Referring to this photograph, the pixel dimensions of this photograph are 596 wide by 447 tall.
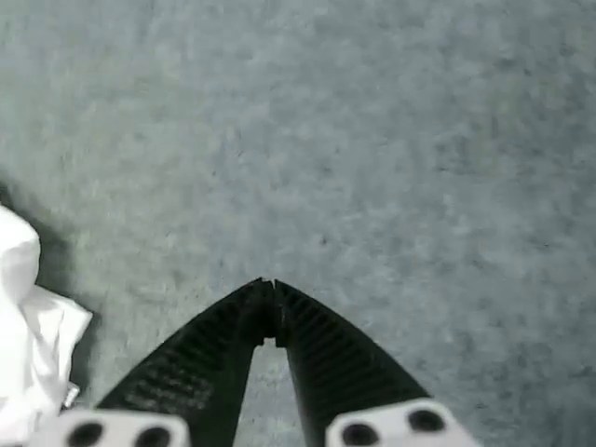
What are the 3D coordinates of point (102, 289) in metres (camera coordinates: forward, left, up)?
(0.281, 0.126, -0.047)

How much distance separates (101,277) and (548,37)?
0.991ft

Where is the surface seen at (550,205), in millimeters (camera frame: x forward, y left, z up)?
(234, -142, 7)

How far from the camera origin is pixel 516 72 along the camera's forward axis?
0.759 ft

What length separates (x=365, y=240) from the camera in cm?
25.1

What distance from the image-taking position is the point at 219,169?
26.7 centimetres

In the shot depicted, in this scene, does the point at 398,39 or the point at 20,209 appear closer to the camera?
the point at 398,39

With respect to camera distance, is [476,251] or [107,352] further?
[107,352]

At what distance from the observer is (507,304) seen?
0.242 m

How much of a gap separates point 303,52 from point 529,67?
0.125 metres

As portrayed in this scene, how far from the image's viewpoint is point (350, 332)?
103 mm

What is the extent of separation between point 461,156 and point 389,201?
46 millimetres

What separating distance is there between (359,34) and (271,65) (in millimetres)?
54

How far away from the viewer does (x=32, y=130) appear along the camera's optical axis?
280 millimetres

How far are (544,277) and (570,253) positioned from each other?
0.019 meters

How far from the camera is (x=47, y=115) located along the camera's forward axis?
27.8 cm

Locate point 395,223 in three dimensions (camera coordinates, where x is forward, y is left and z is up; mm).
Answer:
(248, -60, -4)

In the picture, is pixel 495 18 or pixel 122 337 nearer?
pixel 495 18

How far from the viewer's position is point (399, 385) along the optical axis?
0.085 m

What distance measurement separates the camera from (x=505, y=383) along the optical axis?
246 millimetres

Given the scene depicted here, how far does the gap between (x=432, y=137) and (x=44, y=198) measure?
0.827 ft
